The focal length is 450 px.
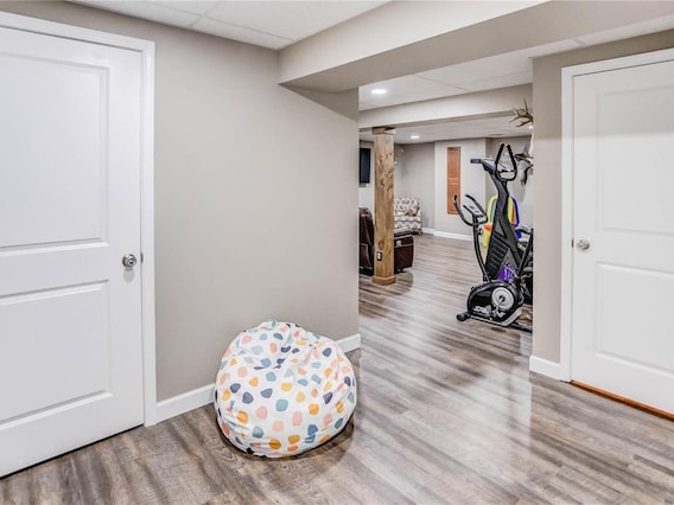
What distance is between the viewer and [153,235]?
2419 mm

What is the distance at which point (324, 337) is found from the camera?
10.2 ft

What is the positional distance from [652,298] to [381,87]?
2.70 metres

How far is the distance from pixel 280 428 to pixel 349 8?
6.67ft

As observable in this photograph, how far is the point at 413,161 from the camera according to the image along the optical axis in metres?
11.2

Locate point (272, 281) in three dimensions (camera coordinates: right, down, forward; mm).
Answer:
(-432, 194, 3016)

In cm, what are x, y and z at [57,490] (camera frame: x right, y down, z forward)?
(-122, 103, 195)

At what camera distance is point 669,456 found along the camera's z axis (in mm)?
2244

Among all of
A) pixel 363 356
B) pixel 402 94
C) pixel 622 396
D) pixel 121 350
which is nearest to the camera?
pixel 121 350

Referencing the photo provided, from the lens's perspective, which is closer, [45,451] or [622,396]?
[45,451]

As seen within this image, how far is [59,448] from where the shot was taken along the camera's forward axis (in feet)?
7.18

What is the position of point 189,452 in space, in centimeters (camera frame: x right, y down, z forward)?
(-74, 100, 225)

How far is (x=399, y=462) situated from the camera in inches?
85.6

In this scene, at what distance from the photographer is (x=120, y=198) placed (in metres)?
2.30

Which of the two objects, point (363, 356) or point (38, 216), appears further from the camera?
point (363, 356)

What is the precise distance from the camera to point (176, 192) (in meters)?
2.50

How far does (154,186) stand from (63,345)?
0.91 m

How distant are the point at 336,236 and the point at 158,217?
1369mm

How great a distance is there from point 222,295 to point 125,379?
2.29ft

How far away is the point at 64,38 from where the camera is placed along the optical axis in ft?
6.81

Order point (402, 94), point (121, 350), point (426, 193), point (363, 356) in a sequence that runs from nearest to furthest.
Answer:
point (121, 350), point (363, 356), point (402, 94), point (426, 193)

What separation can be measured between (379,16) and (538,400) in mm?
2388

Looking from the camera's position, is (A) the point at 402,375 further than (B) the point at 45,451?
Yes
